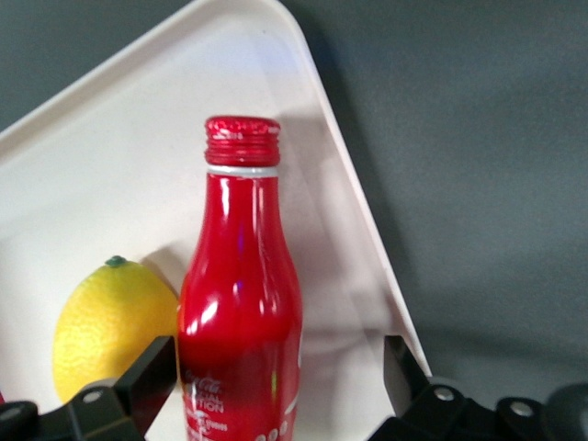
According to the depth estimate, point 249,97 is 157 millimeters from the camera.
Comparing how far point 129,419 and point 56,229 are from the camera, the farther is point 56,229.
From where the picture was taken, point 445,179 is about 143 millimeters away.
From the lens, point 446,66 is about 136 millimeters away.
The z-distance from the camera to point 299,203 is 159 millimeters.
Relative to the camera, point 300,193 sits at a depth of 158 millimeters.
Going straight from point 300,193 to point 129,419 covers 105 millimeters.
